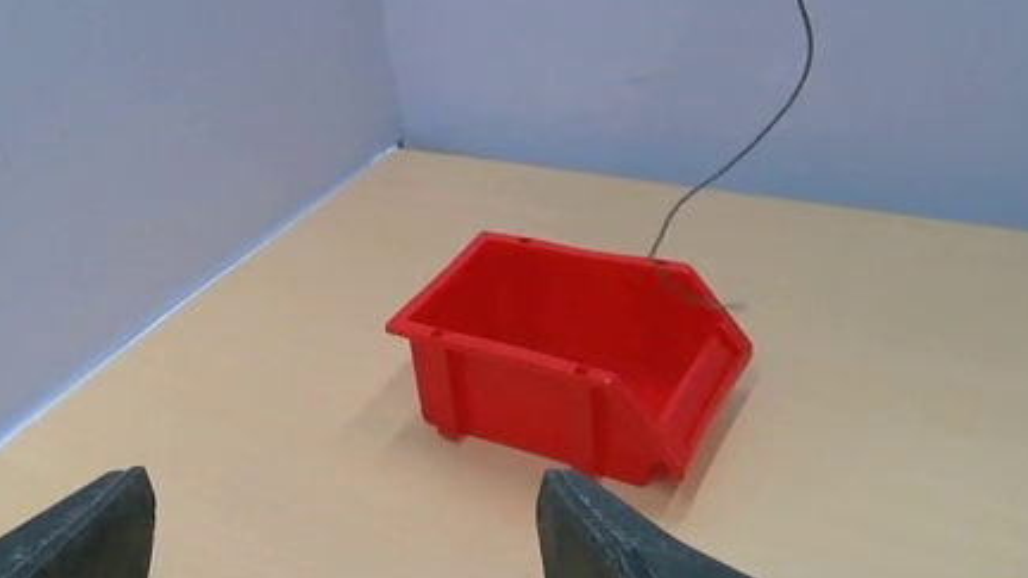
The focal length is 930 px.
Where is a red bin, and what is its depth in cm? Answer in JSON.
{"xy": [555, 336], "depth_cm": 61.8}
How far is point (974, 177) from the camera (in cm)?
67.9
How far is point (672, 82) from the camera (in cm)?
76.8
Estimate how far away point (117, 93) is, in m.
0.66
